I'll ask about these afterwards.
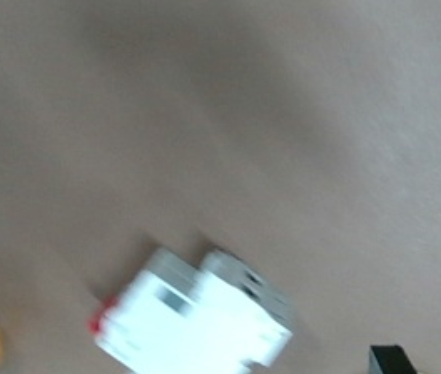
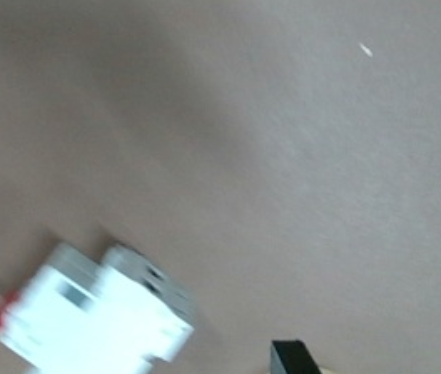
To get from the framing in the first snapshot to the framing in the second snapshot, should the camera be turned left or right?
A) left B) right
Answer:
B
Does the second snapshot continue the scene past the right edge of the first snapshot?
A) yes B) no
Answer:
A
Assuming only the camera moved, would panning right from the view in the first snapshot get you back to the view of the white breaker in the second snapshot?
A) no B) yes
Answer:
B
